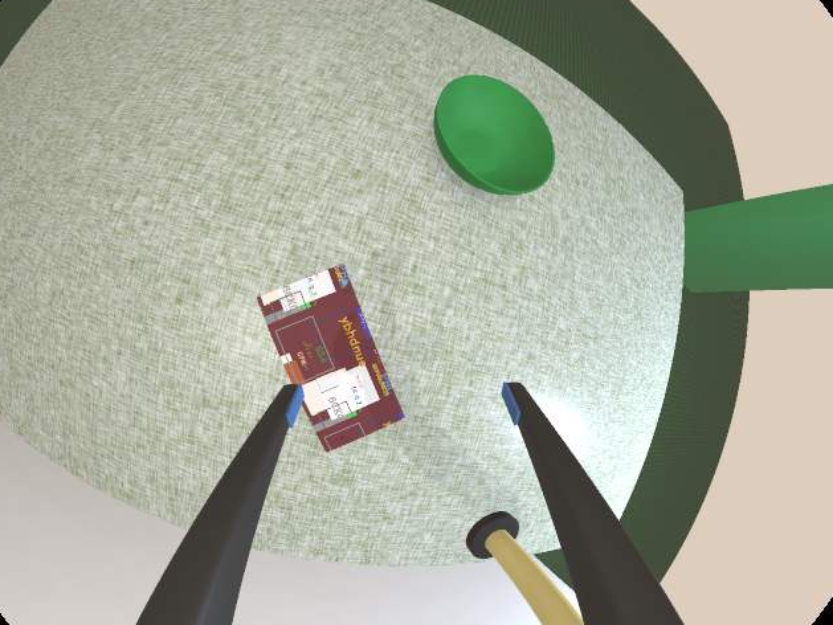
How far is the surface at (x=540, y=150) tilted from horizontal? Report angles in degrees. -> 72°
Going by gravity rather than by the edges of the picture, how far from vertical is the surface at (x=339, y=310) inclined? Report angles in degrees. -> 90°
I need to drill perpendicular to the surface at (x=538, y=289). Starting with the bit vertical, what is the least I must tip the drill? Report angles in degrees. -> 0°
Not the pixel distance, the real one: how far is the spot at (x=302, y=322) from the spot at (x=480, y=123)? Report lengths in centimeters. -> 35.9 cm
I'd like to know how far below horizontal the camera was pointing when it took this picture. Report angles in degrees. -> 71°
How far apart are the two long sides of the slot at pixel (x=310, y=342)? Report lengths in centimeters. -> 2.1 cm
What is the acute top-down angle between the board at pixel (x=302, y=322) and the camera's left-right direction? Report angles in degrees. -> 69°
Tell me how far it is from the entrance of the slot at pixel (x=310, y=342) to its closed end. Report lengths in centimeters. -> 0.3 cm
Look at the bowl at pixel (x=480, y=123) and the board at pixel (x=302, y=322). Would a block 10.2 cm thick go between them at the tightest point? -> yep
